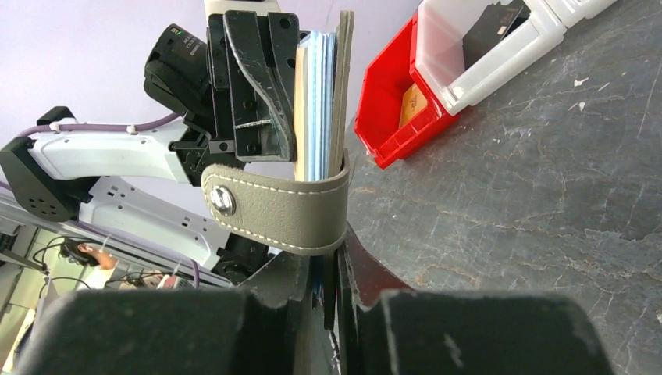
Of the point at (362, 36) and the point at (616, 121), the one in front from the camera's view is the point at (616, 121).
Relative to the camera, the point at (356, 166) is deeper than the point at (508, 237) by 34 cm.
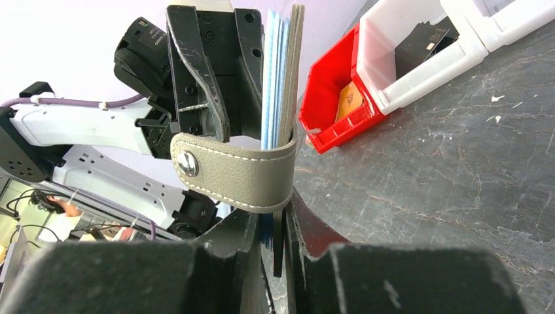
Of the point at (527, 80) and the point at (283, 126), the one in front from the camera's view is the point at (283, 126).
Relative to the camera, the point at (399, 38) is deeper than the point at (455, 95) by 13 cm.
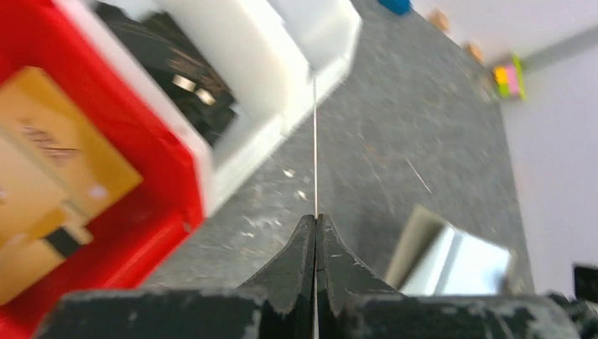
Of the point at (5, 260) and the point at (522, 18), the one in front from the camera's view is the point at (5, 260).
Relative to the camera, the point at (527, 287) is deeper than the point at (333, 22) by 27 cm.
